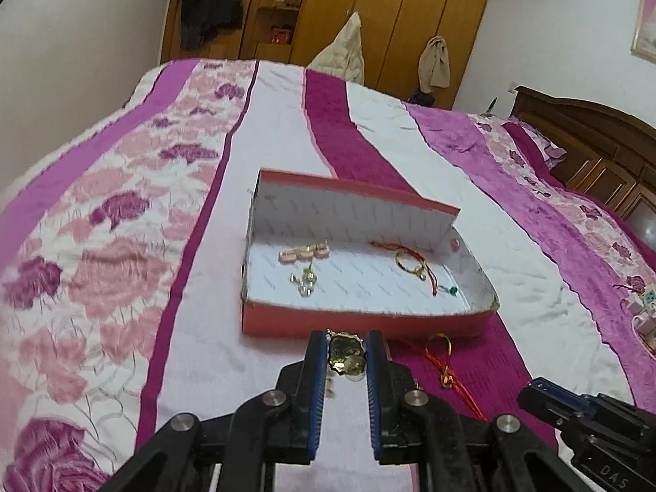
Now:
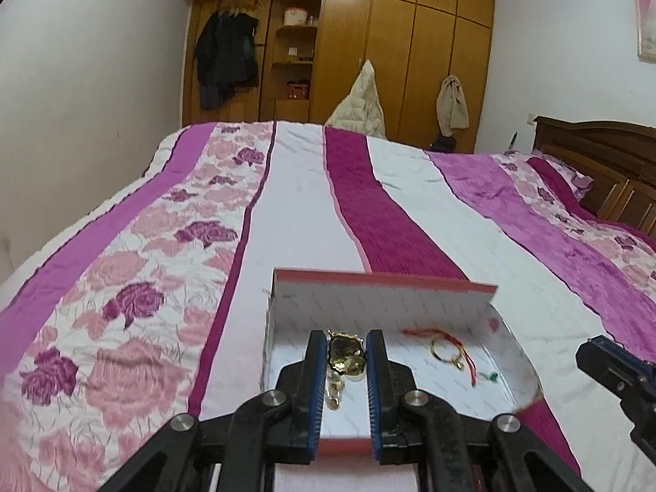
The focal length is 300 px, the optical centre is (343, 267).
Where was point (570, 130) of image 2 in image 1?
[551, 104]
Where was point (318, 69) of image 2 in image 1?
[304, 16]
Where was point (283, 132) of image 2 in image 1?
[265, 71]
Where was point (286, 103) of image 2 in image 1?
[268, 47]
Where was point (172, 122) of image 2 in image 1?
[151, 61]
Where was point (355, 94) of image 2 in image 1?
[338, 43]
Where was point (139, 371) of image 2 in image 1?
[123, 266]
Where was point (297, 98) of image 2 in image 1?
[279, 43]
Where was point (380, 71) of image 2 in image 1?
[367, 24]
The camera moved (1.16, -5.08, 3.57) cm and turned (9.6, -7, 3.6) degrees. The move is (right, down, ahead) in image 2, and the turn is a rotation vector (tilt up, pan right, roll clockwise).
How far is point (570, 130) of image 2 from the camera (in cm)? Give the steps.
Same point in image 1: (551, 104)
Lens distortion: too large to triangulate
Depth ≈ 130.3 cm
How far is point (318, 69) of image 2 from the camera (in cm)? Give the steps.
Same point in image 1: (304, 16)
Lens distortion: too large to triangulate
Depth ≈ 207.8 cm
